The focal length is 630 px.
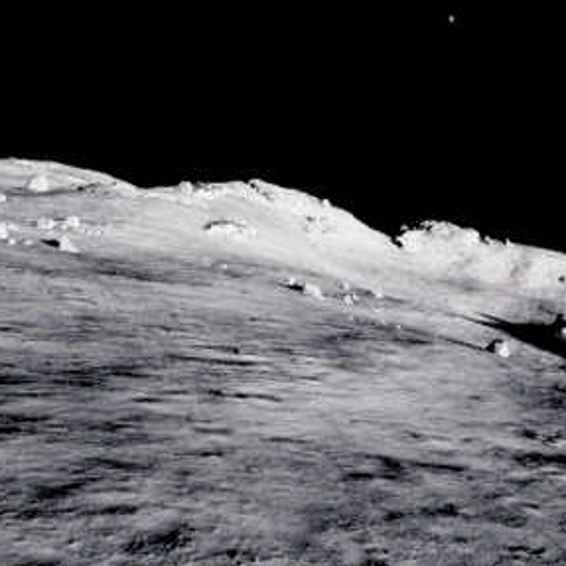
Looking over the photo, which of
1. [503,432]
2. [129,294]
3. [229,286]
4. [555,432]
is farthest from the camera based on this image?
[229,286]

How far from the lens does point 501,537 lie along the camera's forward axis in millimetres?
12553

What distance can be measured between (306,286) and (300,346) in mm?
33870

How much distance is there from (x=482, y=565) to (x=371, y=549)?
200 centimetres

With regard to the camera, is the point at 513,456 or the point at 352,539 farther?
the point at 513,456

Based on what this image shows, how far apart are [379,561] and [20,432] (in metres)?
7.40

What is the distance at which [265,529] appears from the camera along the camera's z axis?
10.8 m

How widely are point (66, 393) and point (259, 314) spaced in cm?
2435

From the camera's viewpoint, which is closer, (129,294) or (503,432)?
(503,432)

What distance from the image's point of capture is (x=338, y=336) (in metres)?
38.3

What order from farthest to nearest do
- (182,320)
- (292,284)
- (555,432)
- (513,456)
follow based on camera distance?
1. (292,284)
2. (182,320)
3. (555,432)
4. (513,456)

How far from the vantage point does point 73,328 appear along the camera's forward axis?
25.2 metres

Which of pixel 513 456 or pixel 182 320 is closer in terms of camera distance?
pixel 513 456

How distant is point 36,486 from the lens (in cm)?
1061

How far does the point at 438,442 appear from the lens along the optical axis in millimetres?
19364

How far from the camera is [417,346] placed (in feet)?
136

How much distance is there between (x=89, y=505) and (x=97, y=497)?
0.35 metres

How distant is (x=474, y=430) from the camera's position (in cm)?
2208

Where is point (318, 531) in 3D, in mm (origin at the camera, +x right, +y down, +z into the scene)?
(640, 4304, 11196)

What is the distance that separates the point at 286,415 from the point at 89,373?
599cm

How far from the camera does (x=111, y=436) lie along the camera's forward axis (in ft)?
45.7

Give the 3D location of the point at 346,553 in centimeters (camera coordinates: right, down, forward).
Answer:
(106, 442, 1057)

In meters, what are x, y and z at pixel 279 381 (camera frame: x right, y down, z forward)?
(-0.10, 3.61, 23.39)
